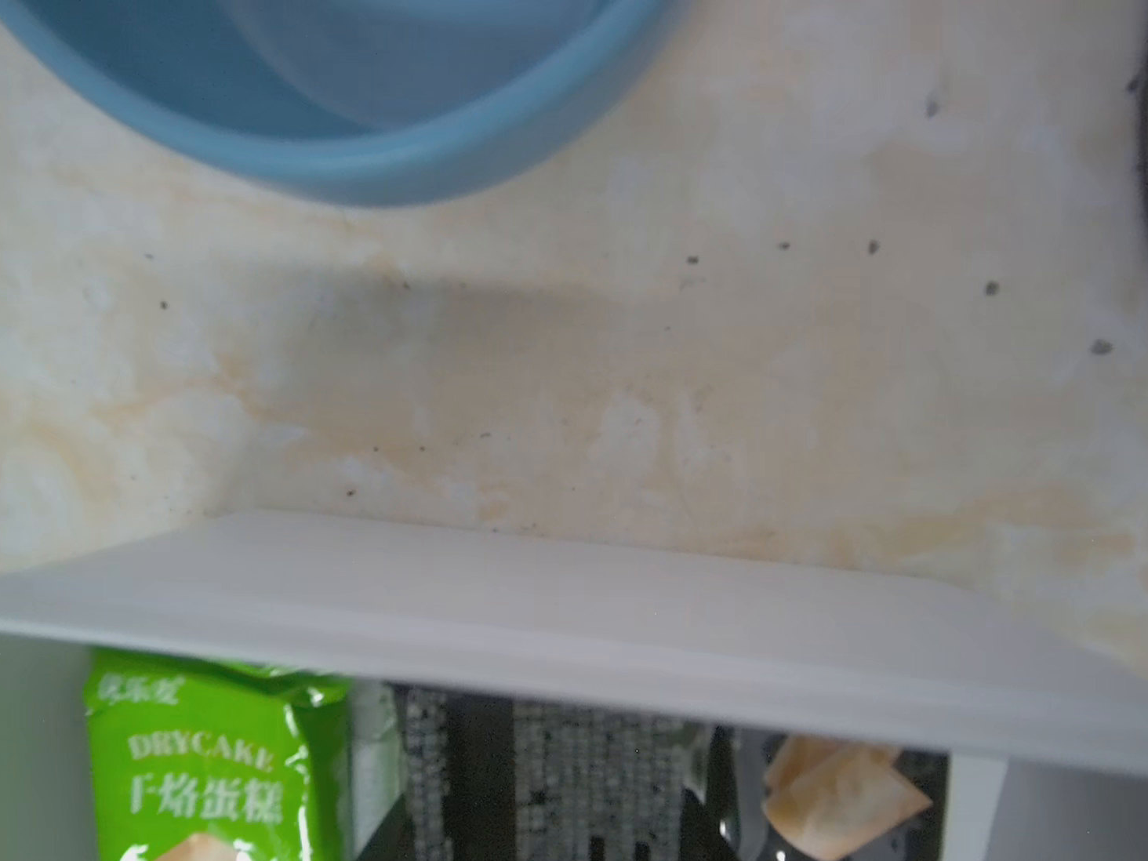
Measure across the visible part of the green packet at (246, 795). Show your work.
Actual size ≈ 4.5 cm
Edge pixels: (94, 795), (348, 796)
Apparent size = √((348 − 94)² + (796 − 795)²) = 254 px
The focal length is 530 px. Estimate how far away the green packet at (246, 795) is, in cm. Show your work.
Depth = focal length × actual size / apparent size = 530 × 4.5 / 254 = 9.4 cm
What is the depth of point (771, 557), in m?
0.110
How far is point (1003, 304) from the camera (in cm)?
9.9
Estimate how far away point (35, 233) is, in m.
0.116
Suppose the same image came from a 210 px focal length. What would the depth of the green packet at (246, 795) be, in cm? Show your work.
Depth = focal length × actual size / apparent size = 210 × 4.5 / 254 = 3.7 cm
